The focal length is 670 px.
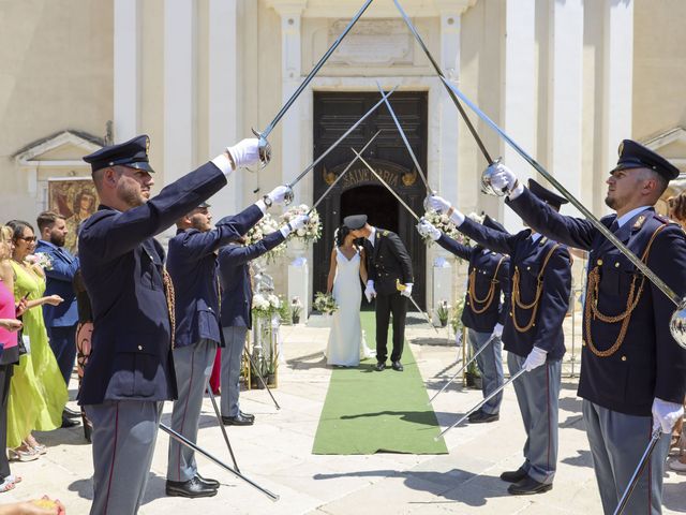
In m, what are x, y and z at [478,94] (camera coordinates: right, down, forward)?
(3.17, -3.80, 15.58)

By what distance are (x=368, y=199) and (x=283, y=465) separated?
1752cm

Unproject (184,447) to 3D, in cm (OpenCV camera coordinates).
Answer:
(-119, 143, 502)

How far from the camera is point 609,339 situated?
3.45 meters

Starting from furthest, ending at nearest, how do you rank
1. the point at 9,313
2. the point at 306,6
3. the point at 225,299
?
1. the point at 306,6
2. the point at 225,299
3. the point at 9,313

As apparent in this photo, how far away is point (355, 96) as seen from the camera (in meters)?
15.9

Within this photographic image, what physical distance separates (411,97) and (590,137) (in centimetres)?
437

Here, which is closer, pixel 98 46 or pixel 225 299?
pixel 225 299

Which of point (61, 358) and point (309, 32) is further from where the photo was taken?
point (309, 32)

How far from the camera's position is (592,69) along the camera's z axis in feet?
52.0

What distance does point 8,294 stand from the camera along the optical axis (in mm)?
5227

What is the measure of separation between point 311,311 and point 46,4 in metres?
10.8

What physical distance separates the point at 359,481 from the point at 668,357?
9.36 feet

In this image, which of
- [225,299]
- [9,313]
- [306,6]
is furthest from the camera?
[306,6]

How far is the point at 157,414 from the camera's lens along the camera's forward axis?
11.2ft

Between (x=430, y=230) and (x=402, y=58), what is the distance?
9.04 metres

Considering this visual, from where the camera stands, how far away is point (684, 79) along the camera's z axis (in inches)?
664

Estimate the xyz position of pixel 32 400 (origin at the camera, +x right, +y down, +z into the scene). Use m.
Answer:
(-2.72, 1.25, 5.83)

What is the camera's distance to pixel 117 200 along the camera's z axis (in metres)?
3.39

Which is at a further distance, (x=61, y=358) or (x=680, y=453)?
(x=61, y=358)

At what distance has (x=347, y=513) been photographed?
184 inches

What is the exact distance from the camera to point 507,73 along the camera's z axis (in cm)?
1520

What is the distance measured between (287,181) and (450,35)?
16.5ft
